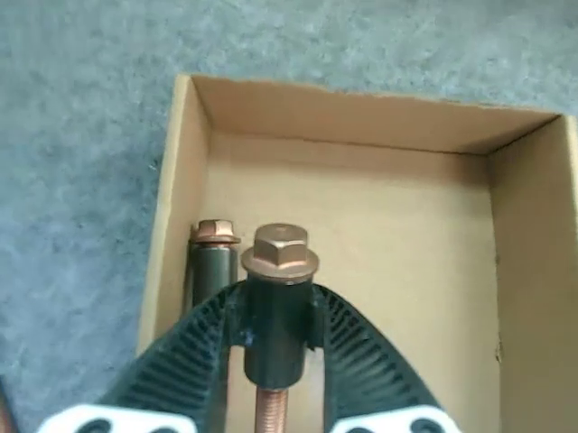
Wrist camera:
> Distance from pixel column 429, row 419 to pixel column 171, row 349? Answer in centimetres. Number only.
5.6
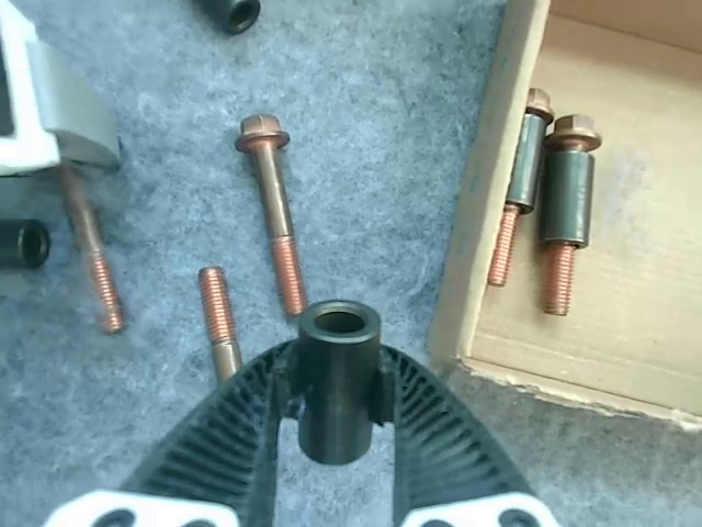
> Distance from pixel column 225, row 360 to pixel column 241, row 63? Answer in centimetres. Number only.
11.8
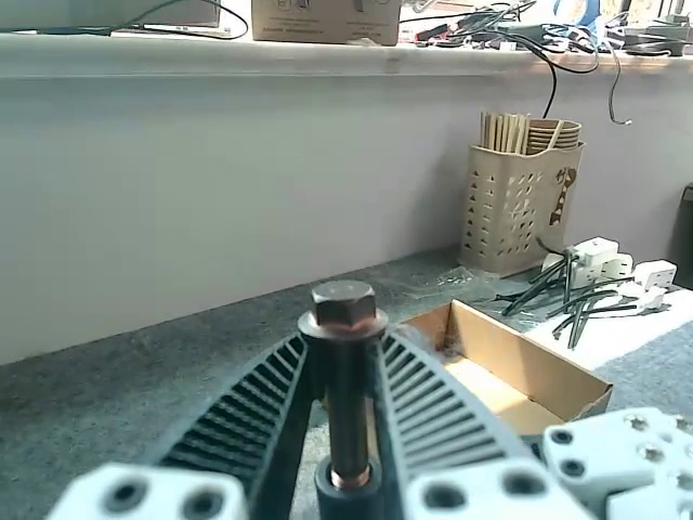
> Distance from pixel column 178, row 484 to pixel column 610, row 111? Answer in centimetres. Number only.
91.7
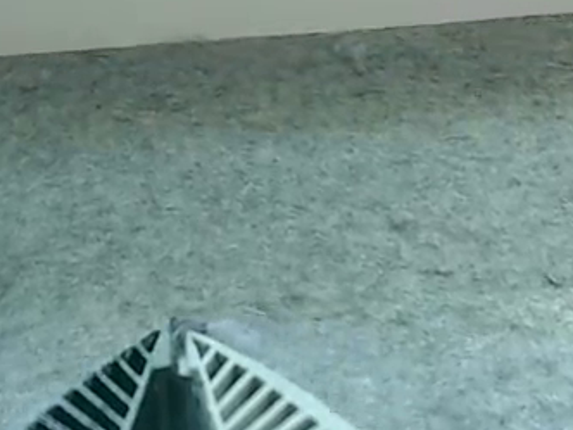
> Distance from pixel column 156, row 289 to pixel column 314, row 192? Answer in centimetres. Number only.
9.1
